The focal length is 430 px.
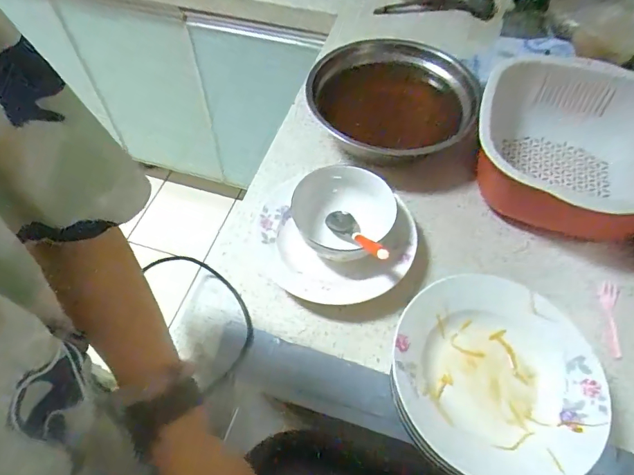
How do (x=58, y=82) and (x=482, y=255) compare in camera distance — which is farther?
(x=482, y=255)

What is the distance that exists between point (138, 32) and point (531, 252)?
3.666 ft

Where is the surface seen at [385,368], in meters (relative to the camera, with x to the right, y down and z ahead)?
(0.077, 0.149, 0.484)

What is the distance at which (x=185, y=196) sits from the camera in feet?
5.307

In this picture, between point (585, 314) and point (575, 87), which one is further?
point (575, 87)

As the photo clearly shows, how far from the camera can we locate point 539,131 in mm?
672

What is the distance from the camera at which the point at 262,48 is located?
3.321ft

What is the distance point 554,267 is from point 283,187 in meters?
0.371

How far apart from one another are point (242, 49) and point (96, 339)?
908 millimetres

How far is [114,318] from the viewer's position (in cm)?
31.5

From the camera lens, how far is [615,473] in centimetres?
43.1

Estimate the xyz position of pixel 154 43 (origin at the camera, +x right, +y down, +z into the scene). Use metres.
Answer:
(-0.441, -0.522, 1.148)

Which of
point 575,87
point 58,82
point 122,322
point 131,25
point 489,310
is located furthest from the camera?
point 131,25

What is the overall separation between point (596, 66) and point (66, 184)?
2.273 ft

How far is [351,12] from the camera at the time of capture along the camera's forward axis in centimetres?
95.0

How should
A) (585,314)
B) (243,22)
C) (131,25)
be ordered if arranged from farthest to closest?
(131,25)
(243,22)
(585,314)

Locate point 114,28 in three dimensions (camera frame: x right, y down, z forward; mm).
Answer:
(-556, -574, 1162)

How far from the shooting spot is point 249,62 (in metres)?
1.077

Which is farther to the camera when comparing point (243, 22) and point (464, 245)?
point (243, 22)

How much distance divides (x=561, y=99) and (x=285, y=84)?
0.648 metres

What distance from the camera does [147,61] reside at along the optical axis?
1216 mm

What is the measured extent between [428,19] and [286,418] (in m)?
0.867

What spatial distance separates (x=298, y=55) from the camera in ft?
3.242
